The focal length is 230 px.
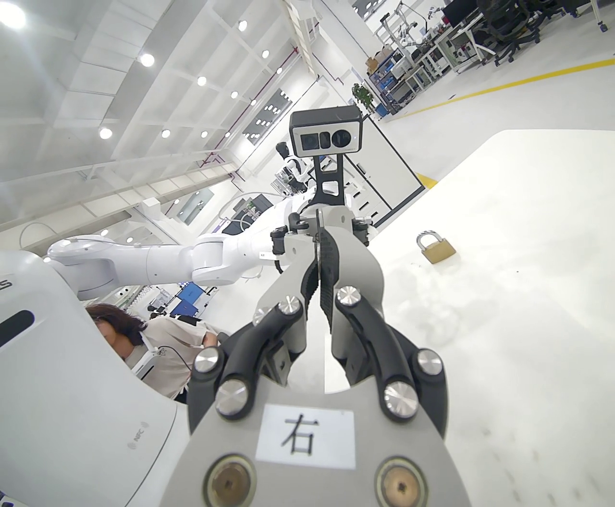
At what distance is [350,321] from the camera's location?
8.2 centimetres

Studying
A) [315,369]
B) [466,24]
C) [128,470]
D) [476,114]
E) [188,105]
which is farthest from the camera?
[188,105]

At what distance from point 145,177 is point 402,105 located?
6163mm

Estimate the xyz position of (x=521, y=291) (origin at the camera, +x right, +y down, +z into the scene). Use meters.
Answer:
(0.246, 0.058, 0.255)

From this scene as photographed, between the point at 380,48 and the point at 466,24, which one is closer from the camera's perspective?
the point at 466,24

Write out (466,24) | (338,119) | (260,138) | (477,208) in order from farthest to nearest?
(260,138) > (466,24) > (477,208) > (338,119)

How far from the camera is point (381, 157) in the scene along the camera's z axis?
6.084ft

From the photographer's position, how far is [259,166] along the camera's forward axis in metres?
5.985

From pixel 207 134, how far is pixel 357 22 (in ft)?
13.634

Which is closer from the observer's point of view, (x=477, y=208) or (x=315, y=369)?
(x=477, y=208)

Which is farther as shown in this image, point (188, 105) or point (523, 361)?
point (188, 105)

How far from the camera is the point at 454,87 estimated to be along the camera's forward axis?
3649mm

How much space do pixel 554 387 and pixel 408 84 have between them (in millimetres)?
6180

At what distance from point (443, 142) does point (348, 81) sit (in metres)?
4.201

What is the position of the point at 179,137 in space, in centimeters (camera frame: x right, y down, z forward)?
(-296.4, -237.1, 507.5)

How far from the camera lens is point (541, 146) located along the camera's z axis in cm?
37.1

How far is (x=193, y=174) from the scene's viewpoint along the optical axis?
5945 mm

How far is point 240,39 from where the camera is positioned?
13.622 ft

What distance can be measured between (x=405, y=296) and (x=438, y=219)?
18.8 cm

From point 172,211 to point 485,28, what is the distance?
23.176 ft

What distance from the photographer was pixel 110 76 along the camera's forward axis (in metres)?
2.987

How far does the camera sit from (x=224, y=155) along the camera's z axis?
622.6cm

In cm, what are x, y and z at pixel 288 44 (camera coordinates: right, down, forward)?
(-53.8, -489.6, 548.2)
